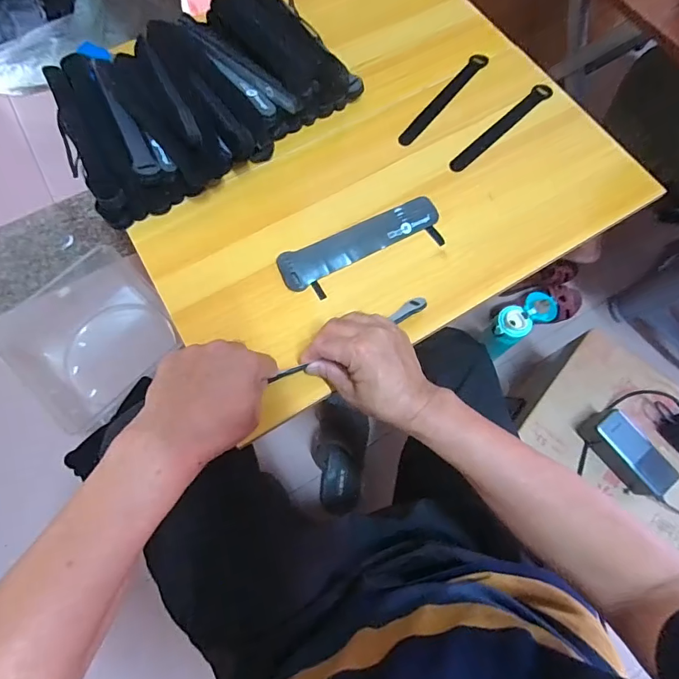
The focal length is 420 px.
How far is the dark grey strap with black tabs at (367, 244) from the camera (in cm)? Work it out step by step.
Edge pixels: (279, 270), (439, 219)
Real span ≈ 19.7 cm
Apparent span = √((439 − 279)² + (270 − 219)²) = 168 px
Distance = focal length × real span ÷ apparent span = 420 × 19.7 ÷ 168 = 49.2 cm
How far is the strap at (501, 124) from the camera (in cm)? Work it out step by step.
Edge pixels: (450, 169), (548, 86)
Real span ≈ 17.1 cm
Apparent span = √((548 − 450)² + (169 − 86)²) = 128 px
Distance = focal length × real span ÷ apparent span = 420 × 17.1 ÷ 128 = 56.1 cm
